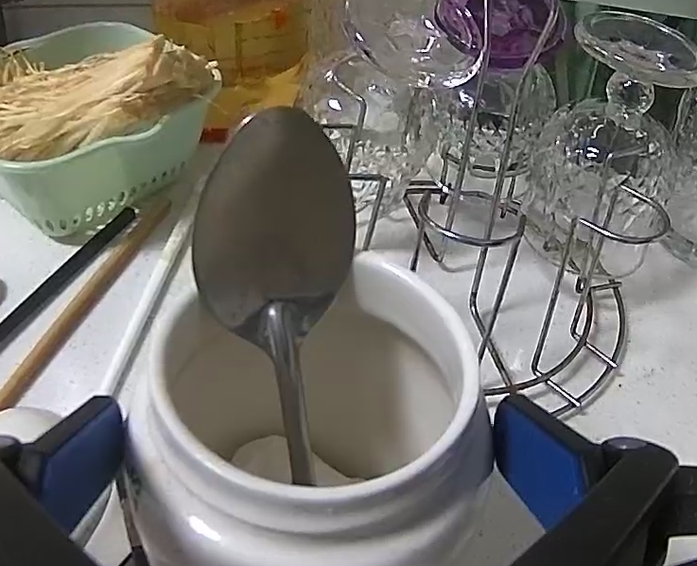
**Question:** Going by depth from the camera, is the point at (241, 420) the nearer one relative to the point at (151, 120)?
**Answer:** yes

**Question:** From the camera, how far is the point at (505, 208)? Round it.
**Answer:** About 37cm from the camera.

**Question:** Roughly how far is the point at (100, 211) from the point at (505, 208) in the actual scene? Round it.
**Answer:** About 21cm, straight-line.

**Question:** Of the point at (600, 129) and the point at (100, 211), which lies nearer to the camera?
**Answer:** The point at (600, 129).

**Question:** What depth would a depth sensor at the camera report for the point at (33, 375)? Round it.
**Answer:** That's 28cm.

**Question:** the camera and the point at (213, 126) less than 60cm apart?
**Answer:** yes

